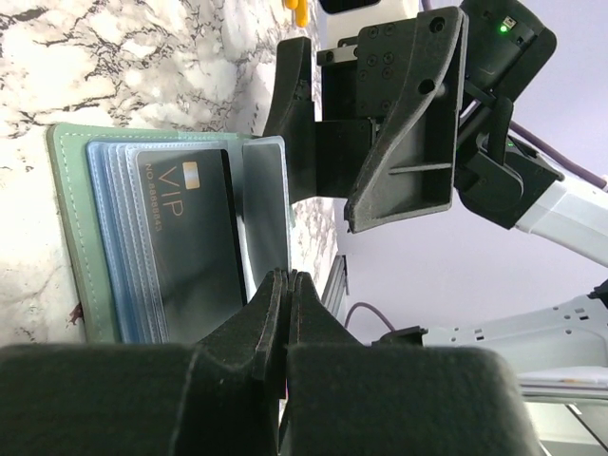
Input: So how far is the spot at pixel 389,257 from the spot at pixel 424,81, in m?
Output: 0.602 metres
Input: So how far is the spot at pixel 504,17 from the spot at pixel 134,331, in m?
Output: 0.275 metres
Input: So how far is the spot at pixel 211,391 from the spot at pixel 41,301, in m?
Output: 0.097 metres
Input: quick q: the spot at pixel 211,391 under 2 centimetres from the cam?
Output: no
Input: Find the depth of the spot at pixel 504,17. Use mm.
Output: 234 millimetres
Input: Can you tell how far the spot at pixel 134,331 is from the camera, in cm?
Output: 13.7 centimetres
